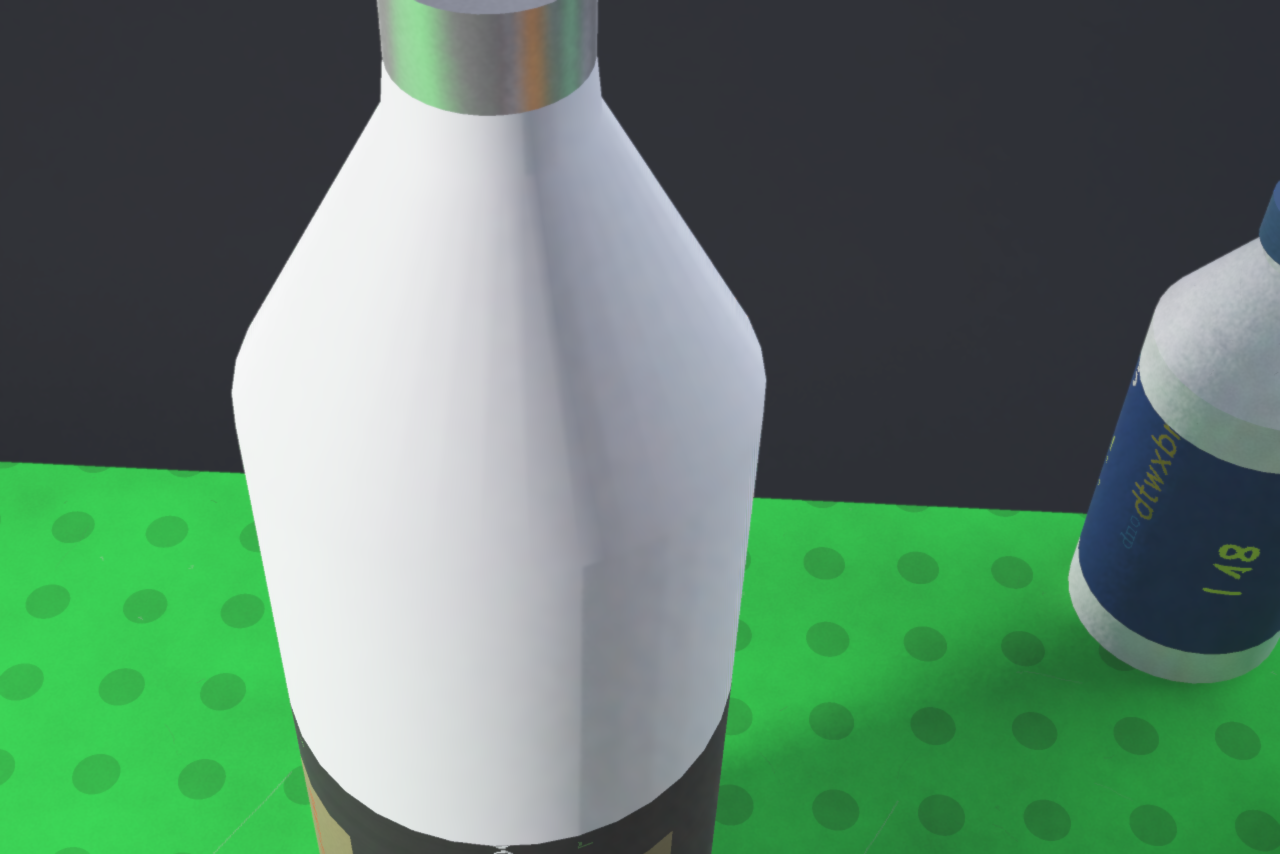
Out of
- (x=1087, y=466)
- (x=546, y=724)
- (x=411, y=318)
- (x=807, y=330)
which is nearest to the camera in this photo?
(x=411, y=318)

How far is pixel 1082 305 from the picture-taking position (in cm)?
171.4

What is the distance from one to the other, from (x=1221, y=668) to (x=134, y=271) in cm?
137.0

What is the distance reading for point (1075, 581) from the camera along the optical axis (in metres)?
0.553

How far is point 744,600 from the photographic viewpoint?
55.3cm

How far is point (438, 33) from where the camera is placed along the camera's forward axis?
8.92 inches

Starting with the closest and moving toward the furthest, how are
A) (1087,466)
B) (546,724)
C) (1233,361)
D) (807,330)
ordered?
(546,724), (1233,361), (1087,466), (807,330)

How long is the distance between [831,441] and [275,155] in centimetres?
68.3

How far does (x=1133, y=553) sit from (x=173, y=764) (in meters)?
0.286

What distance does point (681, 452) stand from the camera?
0.266 metres

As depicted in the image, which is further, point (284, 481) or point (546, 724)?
point (546, 724)

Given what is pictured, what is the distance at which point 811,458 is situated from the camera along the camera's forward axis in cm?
156.2

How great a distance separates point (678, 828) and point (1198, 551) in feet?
0.721

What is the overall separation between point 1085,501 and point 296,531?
4.404ft

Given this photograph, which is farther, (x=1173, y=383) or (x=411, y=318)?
(x=1173, y=383)

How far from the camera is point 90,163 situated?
181.8 cm

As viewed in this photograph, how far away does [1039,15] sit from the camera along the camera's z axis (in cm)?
206.6

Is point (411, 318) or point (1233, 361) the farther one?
point (1233, 361)

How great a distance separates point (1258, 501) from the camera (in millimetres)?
475

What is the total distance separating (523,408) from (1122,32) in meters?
1.941

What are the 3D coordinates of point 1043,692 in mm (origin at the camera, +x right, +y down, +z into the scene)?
(123, 81, 532)

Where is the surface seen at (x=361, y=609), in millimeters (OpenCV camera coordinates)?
(-44, 29, 274)

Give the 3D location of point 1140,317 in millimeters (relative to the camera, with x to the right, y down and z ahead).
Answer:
(488, -107, 1705)
